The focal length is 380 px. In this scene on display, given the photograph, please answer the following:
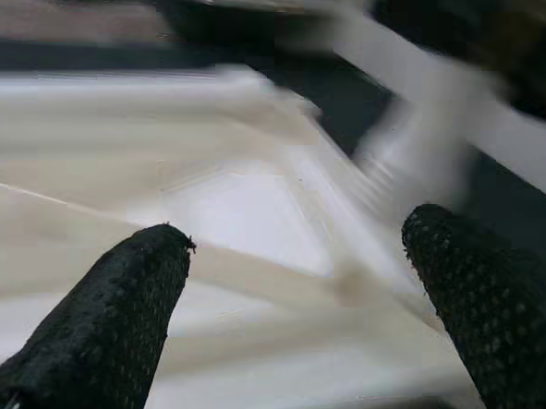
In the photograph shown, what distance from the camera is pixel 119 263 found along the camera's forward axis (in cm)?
7.2

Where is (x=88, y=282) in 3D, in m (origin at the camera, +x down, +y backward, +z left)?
(0.014, -0.069, 0.034)

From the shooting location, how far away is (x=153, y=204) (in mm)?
275

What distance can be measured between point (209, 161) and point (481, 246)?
11.46 inches

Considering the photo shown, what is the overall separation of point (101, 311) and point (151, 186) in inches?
9.62

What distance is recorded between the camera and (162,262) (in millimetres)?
83

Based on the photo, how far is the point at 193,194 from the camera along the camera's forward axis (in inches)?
11.83

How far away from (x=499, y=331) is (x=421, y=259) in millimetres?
30

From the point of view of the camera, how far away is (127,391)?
0.216 feet

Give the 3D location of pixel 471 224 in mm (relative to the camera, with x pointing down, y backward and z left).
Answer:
(5, -85, -46)

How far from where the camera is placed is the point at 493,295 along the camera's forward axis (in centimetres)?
6.7

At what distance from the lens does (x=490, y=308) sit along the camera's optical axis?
0.07 metres

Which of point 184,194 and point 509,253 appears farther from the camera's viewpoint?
point 184,194

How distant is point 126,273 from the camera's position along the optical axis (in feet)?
0.23

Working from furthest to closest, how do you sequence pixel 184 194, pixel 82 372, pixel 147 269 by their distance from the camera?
pixel 184 194
pixel 147 269
pixel 82 372

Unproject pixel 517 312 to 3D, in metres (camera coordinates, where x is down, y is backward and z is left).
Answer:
(0.018, -0.061, -0.040)

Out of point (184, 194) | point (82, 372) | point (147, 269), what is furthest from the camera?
point (184, 194)

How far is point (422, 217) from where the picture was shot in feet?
0.32

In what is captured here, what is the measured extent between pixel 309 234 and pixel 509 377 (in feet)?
0.74

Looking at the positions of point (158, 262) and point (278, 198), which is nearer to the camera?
point (158, 262)

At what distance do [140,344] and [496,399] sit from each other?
66 mm
